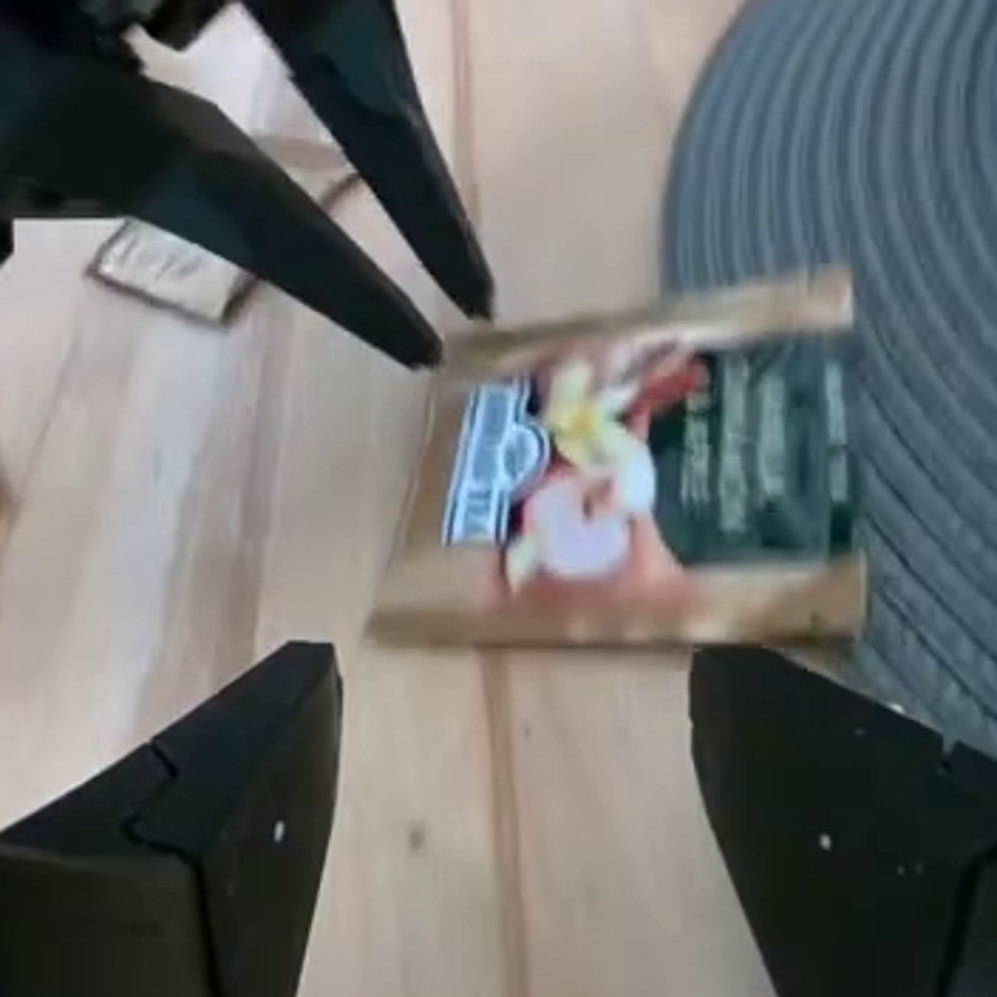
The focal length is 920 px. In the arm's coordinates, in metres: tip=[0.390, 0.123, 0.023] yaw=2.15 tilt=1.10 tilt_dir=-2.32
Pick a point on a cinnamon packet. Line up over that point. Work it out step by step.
Cinnamon packet: at (154, 264)
Spot straight below the gripper: (587, 752)
Offset right in the image ≈ -0.105 m
Offset up in the image ≈ 0.162 m
Image right, in the arm's axes = (cos(yaw), sin(yaw)) = (cos(2.15), sin(2.15)) = (-0.547, 0.837)
Image up, in the arm's axes = (-sin(yaw), cos(yaw)) = (-0.837, -0.547)
Move = offset right · image right + offset up · image up = -0.105 · (-0.547, 0.837) + 0.162 · (-0.837, -0.547) = (-0.078, -0.176) m
New position = tip + move = (0.390, 0.123) + (-0.078, -0.176) = (0.312, -0.053) m
Length of the move = √((-0.078)² + (-0.176)²) = 0.193 m
Lined up to begin with (within 0.02 m)? 0.193 ≥ 0.02, so no
